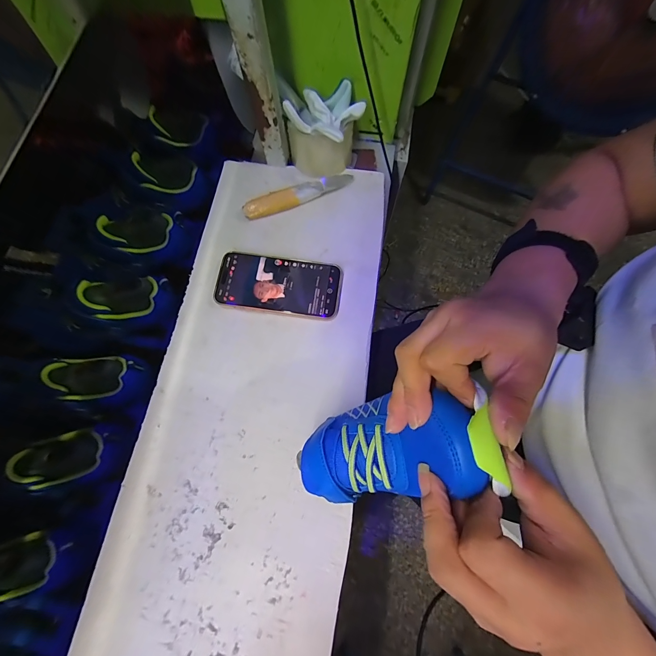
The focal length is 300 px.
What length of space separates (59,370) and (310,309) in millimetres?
325

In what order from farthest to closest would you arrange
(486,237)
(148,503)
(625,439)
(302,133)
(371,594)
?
(486,237)
(371,594)
(302,133)
(148,503)
(625,439)

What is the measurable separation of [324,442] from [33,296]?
0.575 metres

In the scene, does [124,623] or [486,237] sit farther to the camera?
[486,237]

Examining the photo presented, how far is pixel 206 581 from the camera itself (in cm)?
33.1

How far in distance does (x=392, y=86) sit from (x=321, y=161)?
13.6cm

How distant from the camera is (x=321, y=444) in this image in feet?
0.812

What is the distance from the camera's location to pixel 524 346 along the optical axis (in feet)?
0.625

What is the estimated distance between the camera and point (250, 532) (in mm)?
342

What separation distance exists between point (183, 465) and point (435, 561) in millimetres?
306

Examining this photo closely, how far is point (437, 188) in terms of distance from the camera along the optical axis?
1581 millimetres

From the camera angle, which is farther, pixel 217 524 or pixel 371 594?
pixel 371 594

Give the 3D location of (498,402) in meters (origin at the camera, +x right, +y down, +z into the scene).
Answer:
(0.101, 0.044, 0.179)

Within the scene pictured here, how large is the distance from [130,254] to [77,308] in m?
0.105

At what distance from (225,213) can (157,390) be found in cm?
27.1

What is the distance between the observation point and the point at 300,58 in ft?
1.354

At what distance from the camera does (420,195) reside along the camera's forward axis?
1.526 metres

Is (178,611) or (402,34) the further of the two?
(402,34)

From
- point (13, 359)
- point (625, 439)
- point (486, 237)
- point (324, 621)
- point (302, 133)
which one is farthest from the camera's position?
point (486, 237)

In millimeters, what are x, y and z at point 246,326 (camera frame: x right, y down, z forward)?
(-108, -2, 402)

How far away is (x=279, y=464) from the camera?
36.2cm

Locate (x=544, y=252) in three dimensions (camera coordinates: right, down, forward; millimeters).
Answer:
(182, -64, 255)

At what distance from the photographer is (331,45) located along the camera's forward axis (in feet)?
1.271
